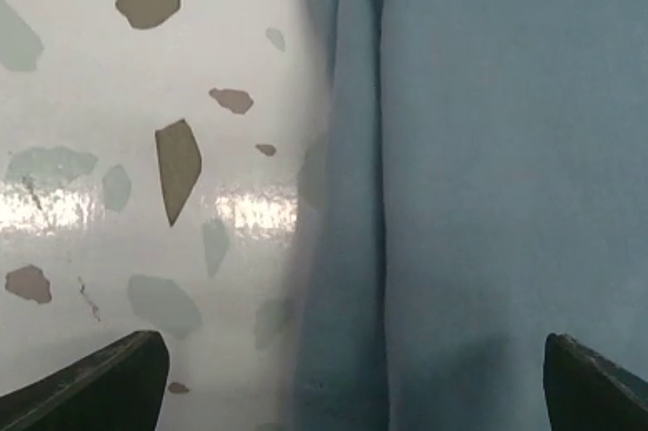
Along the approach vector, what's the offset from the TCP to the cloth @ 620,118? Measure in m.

0.073 metres

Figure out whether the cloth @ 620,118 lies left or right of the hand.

right

